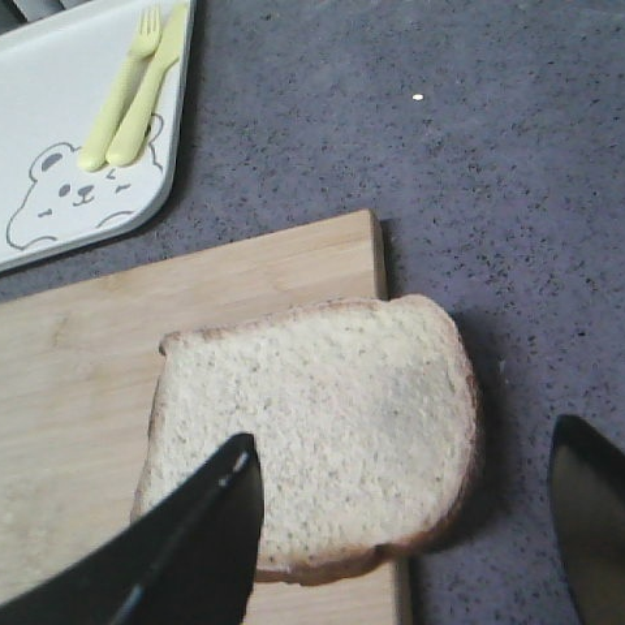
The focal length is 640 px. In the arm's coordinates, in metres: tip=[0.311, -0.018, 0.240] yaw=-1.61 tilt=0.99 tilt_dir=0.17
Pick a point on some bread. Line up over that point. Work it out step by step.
Bread: at (354, 391)
Going straight down, the gripper lands at: (534, 600)
Error right in the image ≈ -0.055 m
Error up in the image ≈ 0.072 m
Image right, in the arm's axes = (cos(yaw), sin(yaw)) = (cos(-1.61), sin(-1.61)) = (-0.039, -0.999)
Image up, in the arm's axes = (-sin(yaw), cos(yaw)) = (0.999, -0.039)
Move = error right × image right + error up × image up = -0.055 × (-0.039, -0.999) + 0.072 × (0.999, -0.039) = (0.074, 0.052) m
New position = tip + move = (0.311, -0.018) + (0.074, 0.052) = (0.385, 0.034) m
Length of the move = √(0.074² + 0.052²) = 0.090 m
Already lined up (within 0.02 m)? 0.090 ≥ 0.02, so no
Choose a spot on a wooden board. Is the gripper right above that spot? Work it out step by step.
Wooden board: at (73, 361)
Going straight down, the gripper lands at: (534, 600)
Error right in the image ≈ -0.211 m
Error up in the image ≈ 0.119 m
Image right, in the arm's axes = (cos(yaw), sin(yaw)) = (cos(-1.61), sin(-1.61)) = (-0.039, -0.999)
Image up, in the arm's axes = (-sin(yaw), cos(yaw)) = (0.999, -0.039)
Move = error right × image right + error up × image up = -0.211 × (-0.039, -0.999) + 0.119 × (0.999, -0.039) = (0.127, 0.206) m
New position = tip + move = (0.311, -0.018) + (0.127, 0.206) = (0.438, 0.188) m
Length of the move = √(0.127² + 0.206²) = 0.242 m
Lined up (within 0.02 m)? 0.242 ≥ 0.02, so no
